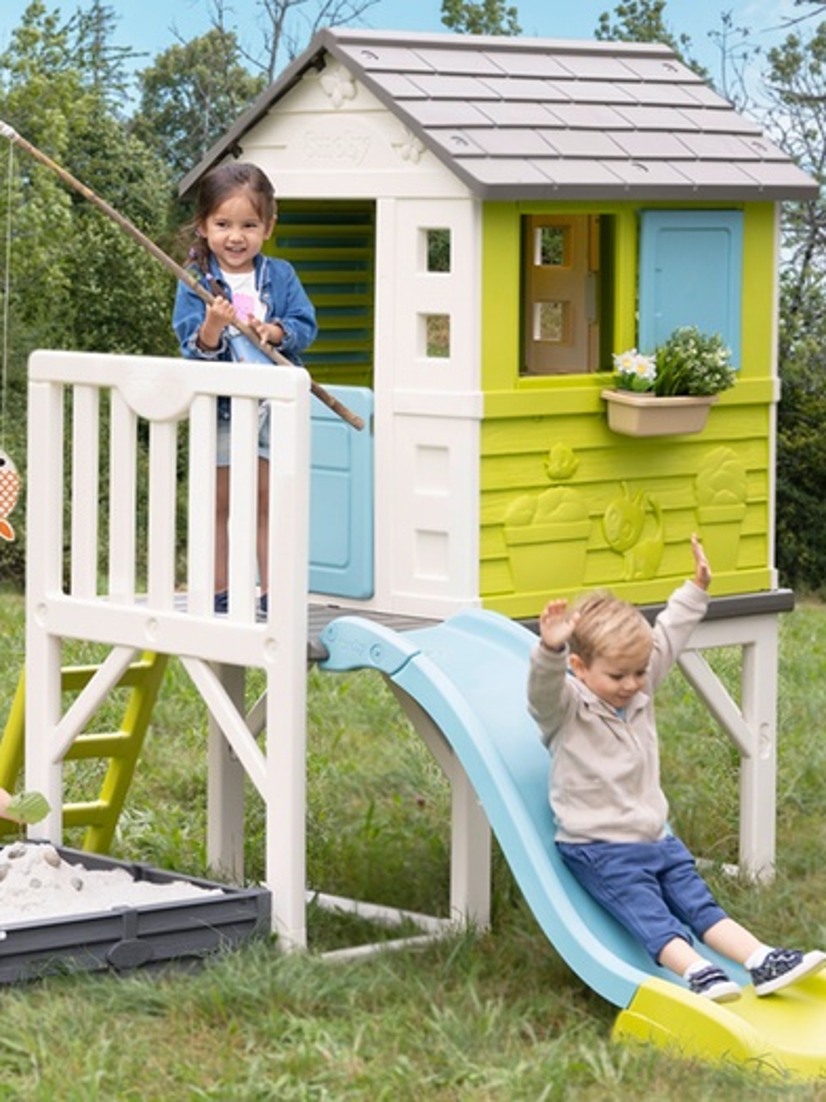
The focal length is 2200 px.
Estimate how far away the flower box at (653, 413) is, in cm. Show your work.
Opposite edges: (602, 394), (717, 401)
Real span ≈ 30.9 cm
Apparent span = √((717 - 602)² + (401 - 394)²) = 115 px
Depth = focal length × real span / apparent span = 2200 × 30.9 / 115 = 591.1 cm
